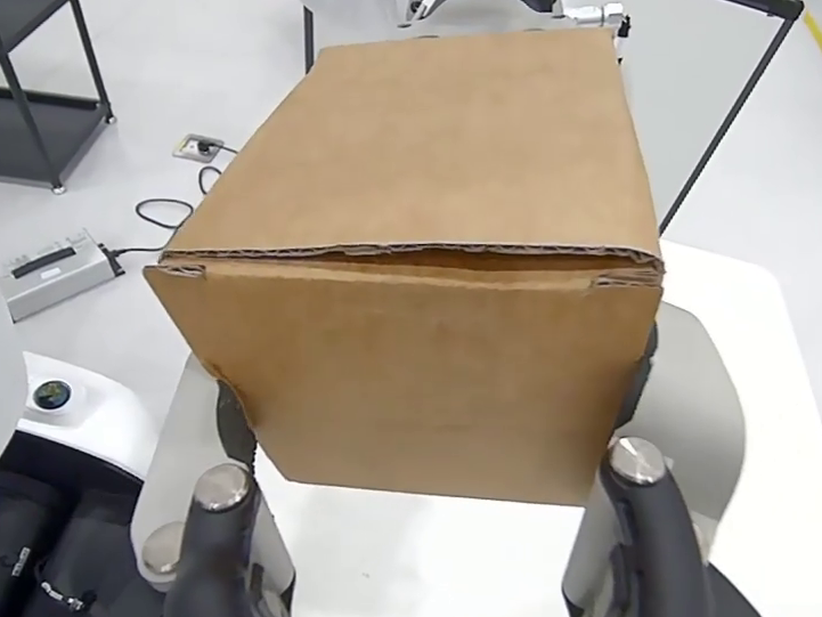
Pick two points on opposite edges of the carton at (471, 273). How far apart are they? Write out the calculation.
True size ~ 8.6 cm
Edges: (155, 293), (661, 261)
Apparent size = sqrt((661 - 155)**2 + (293 - 261)**2) = 507 px
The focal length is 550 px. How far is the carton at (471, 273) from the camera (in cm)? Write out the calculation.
Distance from the camera = focal length * true size / apparent size = 550 * 8.6 / 507 = 9.3 cm
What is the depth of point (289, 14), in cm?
213.5
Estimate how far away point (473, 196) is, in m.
0.096
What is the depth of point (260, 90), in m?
1.796
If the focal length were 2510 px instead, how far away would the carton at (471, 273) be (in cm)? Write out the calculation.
Distance from the camera = focal length * true size / apparent size = 2510 * 8.6 / 507 = 42.6 cm
